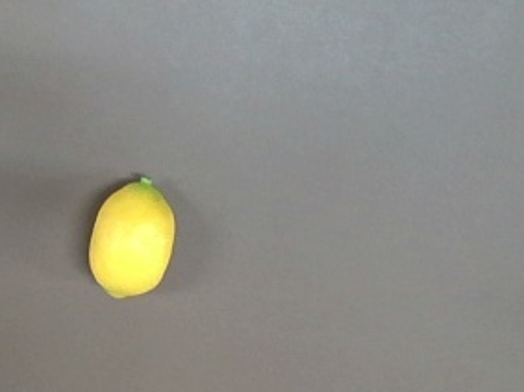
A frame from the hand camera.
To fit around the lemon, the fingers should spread 0.06 m.
